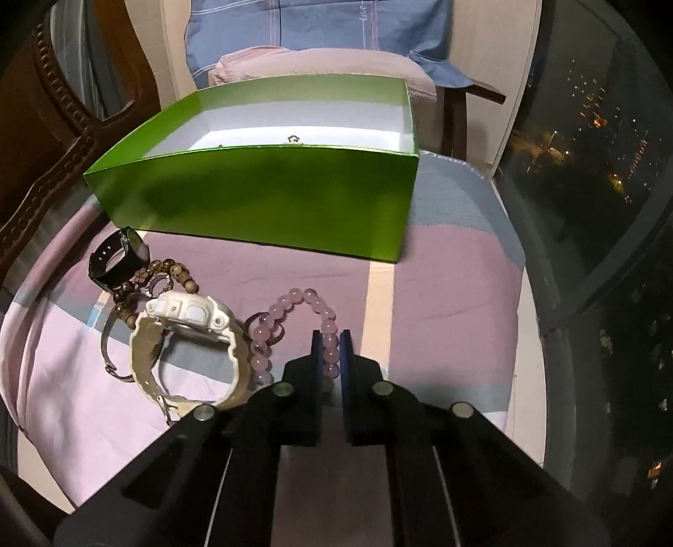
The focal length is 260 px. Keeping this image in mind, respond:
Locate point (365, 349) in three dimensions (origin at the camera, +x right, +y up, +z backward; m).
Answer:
(0.017, -0.039, -0.128)

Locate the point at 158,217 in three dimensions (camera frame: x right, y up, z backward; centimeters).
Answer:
(-13.6, 4.4, -16.6)

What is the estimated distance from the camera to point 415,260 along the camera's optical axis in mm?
157

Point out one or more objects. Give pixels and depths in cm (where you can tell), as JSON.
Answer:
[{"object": "striped cloth", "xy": [441, 286], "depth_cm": 14.5}, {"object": "white plastic watch", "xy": [189, 314], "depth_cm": 9.8}, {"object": "pink bead bracelet", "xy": [295, 294]}]

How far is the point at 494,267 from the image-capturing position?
5.88 inches

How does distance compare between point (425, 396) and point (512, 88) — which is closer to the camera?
point (425, 396)

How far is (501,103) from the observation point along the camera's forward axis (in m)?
0.543

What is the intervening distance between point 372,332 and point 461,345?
0.164 ft

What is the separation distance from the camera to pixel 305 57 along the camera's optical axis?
12.51 inches

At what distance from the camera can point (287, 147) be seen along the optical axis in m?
0.106

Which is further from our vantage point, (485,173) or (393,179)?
(485,173)

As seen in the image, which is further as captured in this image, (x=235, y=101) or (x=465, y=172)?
(x=235, y=101)

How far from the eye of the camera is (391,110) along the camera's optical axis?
242mm

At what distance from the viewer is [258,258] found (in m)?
0.163

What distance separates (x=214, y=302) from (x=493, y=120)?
1.157m

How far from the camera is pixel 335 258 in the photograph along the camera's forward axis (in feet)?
0.530

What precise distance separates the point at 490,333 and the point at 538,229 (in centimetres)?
83.5

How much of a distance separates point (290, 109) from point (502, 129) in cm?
100.0
